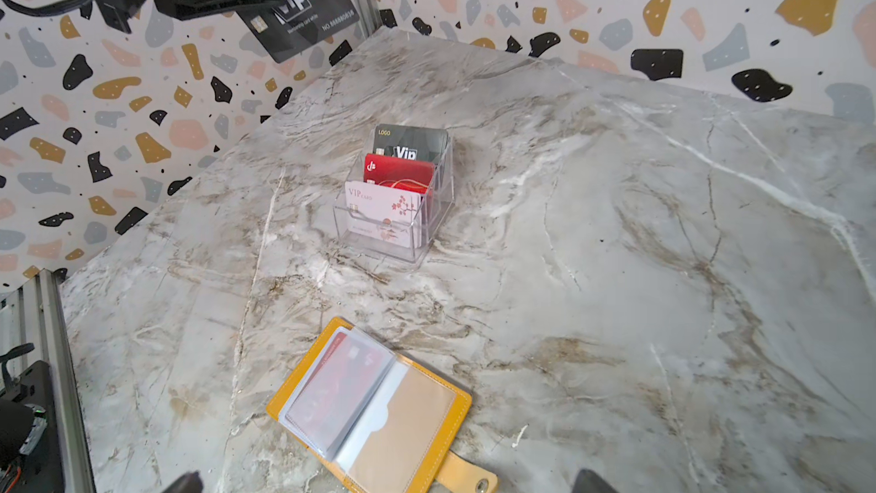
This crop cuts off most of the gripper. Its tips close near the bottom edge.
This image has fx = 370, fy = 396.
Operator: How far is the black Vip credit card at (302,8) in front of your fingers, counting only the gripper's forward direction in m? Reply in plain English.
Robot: The approach depth from the fingertips to the black Vip credit card at (302,8) is about 0.231 m.
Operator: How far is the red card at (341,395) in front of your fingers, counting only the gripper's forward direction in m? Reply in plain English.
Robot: The approach depth from the fingertips to the red card at (341,395) is about 0.179 m.
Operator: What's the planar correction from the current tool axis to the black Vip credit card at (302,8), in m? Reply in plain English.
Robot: In the gripper's own frame, pointing the fingers straight at the black Vip credit card at (302,8) calls for a shift of 0.052 m left and 0.126 m up.
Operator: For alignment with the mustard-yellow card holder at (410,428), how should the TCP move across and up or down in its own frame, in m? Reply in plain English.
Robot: To line the gripper up with the mustard-yellow card holder at (410,428) in its own frame, it should move 0.020 m right and 0.138 m down.
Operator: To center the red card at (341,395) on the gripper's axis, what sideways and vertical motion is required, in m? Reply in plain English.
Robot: To center the red card at (341,395) on the tool axis, the gripper moves 0.036 m left and 0.136 m down.
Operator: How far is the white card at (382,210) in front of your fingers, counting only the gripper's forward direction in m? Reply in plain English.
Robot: The approach depth from the fingertips to the white card at (382,210) is about 0.316 m.
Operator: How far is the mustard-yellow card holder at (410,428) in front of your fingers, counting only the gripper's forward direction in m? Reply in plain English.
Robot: The approach depth from the fingertips to the mustard-yellow card holder at (410,428) is about 0.147 m.
